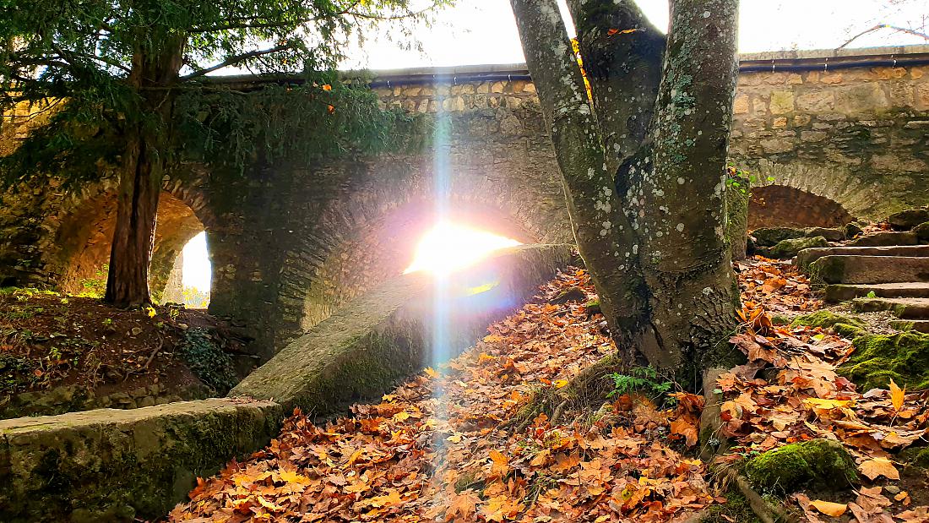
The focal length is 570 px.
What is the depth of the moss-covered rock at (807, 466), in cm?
177.8
